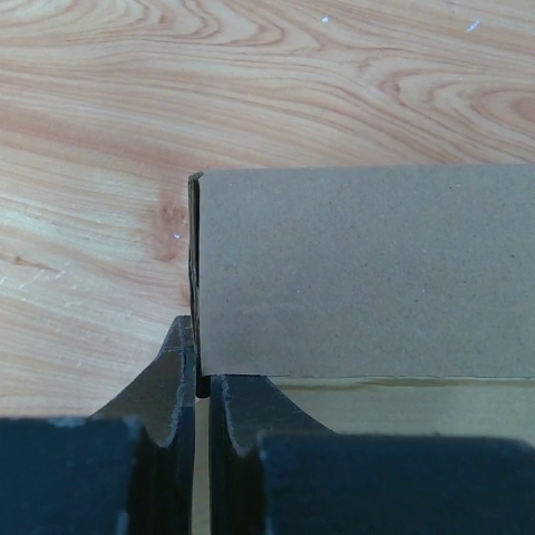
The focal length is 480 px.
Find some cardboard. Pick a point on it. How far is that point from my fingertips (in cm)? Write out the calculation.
Where the fingertips would meet: pixel (203, 328), depth ≈ 14.9 cm
Cardboard: pixel (447, 270), depth ≈ 9.7 cm
Ahead = object depth − fingertip depth = 9.7 − 14.9 = -5.2 cm
Right of the fingertips ≈ 5.0 cm
Down from the fingertips ≈ -1.8 cm
Straight-line distance = √(ahead² + right² + down²) = √((-5.2)² + 5.0² + (-1.8)²) = 7.4 cm
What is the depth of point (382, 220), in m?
0.102
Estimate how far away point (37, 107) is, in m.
0.221
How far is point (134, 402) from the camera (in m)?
0.083
